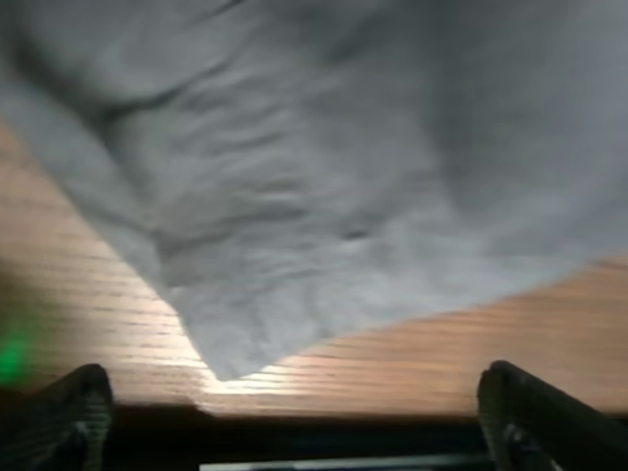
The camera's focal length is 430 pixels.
**How far does the camera sit from the grey cloth located at (306, 183)? In centimeters, please. Answer in JSON.**
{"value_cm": 13.8}

**What's the depth of point (5, 352) in this frame? In centimeters, please. Answer in JSON.**
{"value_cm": 15.8}

**If you measured from the camera, would point (196, 101) or point (627, 114) be closer? Answer in JSON.**
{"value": "point (196, 101)"}

**How far is point (522, 58) from where the picture was taken? In centimeters, please. Answer in JSON.**
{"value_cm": 12.7}

**Work out which of point (326, 403) and point (356, 26) is closer to the camera. Answer in JSON.**
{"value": "point (356, 26)"}

**What's the depth of point (521, 109) in this frame? In centimeters, please. Answer in JSON.**
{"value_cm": 13.6}

**So how far is the grey cloth located at (306, 183) from point (326, 403)? In centimeters, please. Answer in JSON.**
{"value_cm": 12.4}

**Estimate the distance that separates point (521, 109) and point (627, 114). In centimeters, please. Answer in JSON.**
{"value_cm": 4.0}

